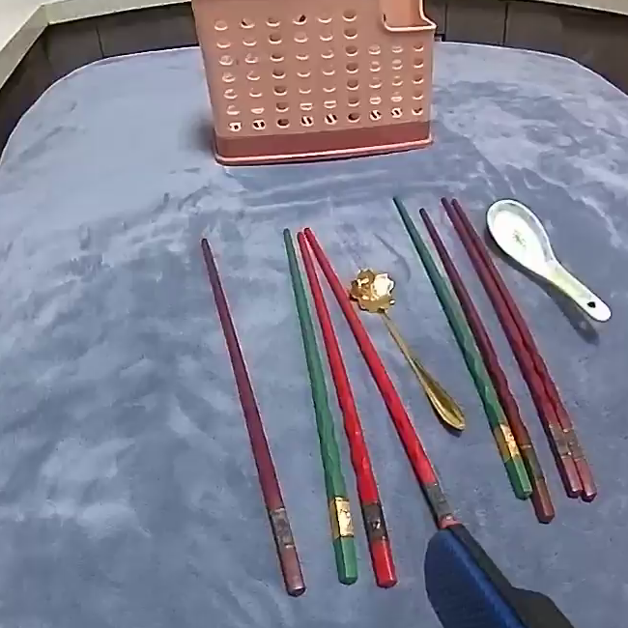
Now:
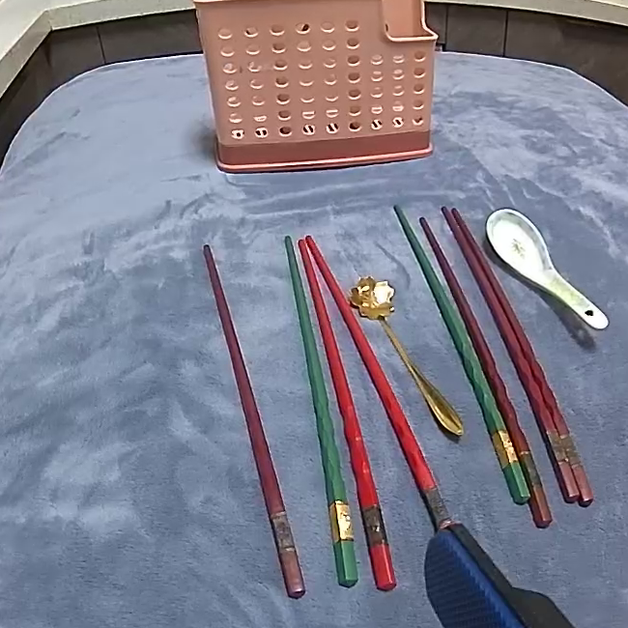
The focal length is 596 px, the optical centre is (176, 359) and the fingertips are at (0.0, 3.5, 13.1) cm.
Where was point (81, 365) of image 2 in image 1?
[79, 361]
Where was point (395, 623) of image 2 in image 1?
[397, 620]
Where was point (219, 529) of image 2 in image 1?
[218, 525]
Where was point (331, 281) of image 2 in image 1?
[331, 274]
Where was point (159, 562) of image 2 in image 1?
[158, 559]
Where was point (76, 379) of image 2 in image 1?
[74, 374]
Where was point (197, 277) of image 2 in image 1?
[195, 271]
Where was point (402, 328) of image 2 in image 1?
[403, 320]
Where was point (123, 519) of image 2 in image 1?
[121, 516]
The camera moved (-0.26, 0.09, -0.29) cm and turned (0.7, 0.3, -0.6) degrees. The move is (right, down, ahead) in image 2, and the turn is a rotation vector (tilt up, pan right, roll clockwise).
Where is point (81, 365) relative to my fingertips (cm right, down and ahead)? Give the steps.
In image 1: (79, 361)
Lens distortion: small
Corrected for the turn = (79, 361) rotated by (-0.7, -0.3, 0.6) degrees = (76, 367)
Parallax in x = 76 - 81 = -5 px, too small to triangulate
Depth ≈ 34.4 cm
Right of the camera = (x - centre x) · depth / focal length = (81 - 176) · 34.4 / 596 = -5.5 cm
Down from the camera = (y - centre y) · depth / focal length = (365 - 359) · 34.4 / 596 = 0.3 cm
From the fingertips = (right, down, depth) - fingertips = (-5.5, 0.3, 34.4) - (0.0, 3.5, 13.1) = (-5.5, -3.2, 21.3) cm
Between the fingers? no
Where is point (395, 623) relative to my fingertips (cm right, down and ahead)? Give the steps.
In image 1: (397, 620)
Lens distortion: too large to triangulate
Depth ≈ 22.2 cm
Right of the camera ≈ 9.3 cm
Down from the camera ≈ 11.2 cm
From the fingertips = (right, down, depth) - fingertips = (9.3, 11.2, 22.2) - (0.0, 3.5, 13.1) = (9.3, 7.7, 9.1) cm
Between the fingers? no
